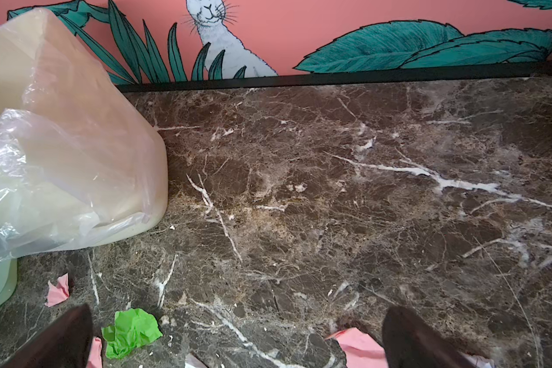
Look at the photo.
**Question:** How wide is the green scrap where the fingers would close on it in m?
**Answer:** 0.073 meters

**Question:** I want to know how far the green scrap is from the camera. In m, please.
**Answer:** 0.401 meters

